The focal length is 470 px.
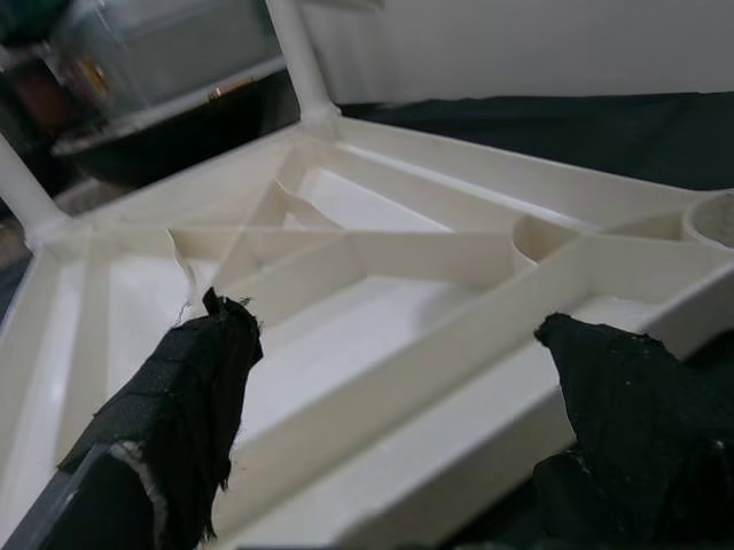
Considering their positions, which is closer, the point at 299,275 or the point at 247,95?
the point at 299,275

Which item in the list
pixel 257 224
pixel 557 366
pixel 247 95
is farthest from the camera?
pixel 247 95

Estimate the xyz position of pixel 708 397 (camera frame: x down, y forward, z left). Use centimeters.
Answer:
(1.7, 6.5, -4.8)

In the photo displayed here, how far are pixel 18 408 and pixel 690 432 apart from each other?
0.272 m

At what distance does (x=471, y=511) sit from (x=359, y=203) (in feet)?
0.859

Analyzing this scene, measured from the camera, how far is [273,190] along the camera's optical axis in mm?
361

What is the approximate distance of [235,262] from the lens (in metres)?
0.276

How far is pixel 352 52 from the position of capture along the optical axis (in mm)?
663

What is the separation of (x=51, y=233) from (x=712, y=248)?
19.80 inches

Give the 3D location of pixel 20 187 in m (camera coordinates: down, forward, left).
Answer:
(-0.079, 0.420, 0.314)

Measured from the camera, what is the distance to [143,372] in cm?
6.9

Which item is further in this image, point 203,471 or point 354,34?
point 354,34

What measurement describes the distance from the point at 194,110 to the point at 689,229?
55.7 centimetres

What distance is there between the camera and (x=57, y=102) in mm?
838

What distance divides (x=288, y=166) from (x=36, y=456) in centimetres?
30.6

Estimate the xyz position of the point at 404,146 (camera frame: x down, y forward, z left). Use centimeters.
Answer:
(-10.0, 36.5, -2.8)

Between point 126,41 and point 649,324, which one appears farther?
point 126,41

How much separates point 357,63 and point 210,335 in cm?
66.7

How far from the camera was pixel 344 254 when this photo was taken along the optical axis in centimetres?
24.8

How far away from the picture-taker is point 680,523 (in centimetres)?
6.5

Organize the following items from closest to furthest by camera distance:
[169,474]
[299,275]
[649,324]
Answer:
1. [169,474]
2. [649,324]
3. [299,275]

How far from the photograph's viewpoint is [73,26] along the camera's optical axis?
591mm

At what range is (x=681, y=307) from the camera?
0.137m
